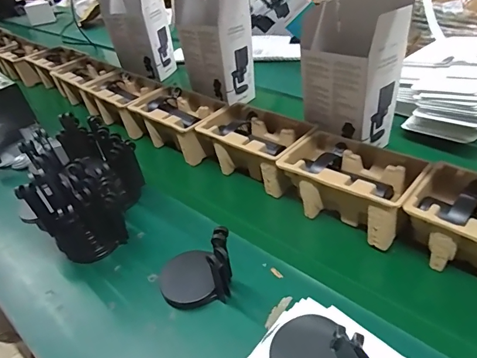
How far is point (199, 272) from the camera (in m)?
0.53
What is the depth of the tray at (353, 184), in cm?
68.4
